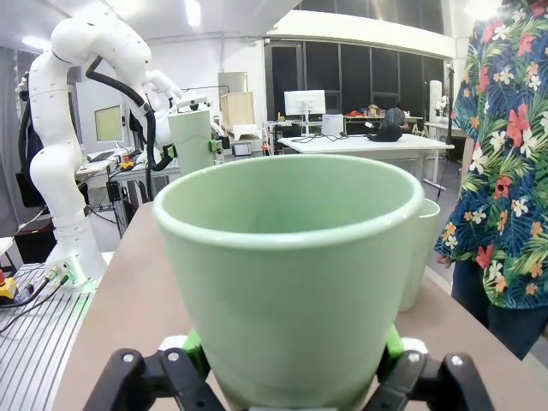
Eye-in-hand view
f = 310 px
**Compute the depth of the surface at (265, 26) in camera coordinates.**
around 435.9 centimeters

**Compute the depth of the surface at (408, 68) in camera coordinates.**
around 516.0 centimeters

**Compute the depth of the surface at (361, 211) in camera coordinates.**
around 11.0 centimeters

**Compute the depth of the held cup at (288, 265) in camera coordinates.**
around 6.0 centimeters

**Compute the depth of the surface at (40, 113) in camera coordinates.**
around 59.1 centimeters

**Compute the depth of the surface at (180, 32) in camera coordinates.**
around 424.7 centimeters

